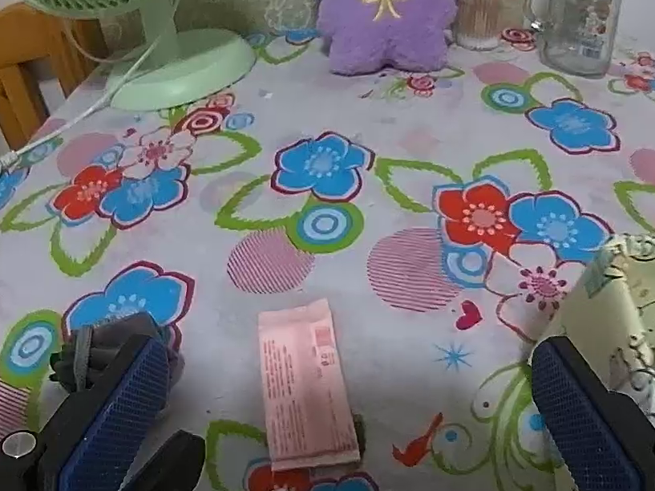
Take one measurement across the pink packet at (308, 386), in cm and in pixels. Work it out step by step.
Real size ~ 3.9 cm
Edges: (263, 396), (344, 379)
Size in pixels = sqrt((344 - 263)**2 + (396 - 379)**2) = 83 px
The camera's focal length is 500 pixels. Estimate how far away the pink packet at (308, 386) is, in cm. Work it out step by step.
Depth = focal length * real size / size in pixels = 500 * 3.9 / 83 = 23.5 cm
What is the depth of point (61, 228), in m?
0.333
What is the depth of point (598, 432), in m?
0.077
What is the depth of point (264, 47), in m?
0.557
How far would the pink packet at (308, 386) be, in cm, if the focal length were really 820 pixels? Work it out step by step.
Depth = focal length * real size / size in pixels = 820 * 3.9 / 83 = 38.5 cm
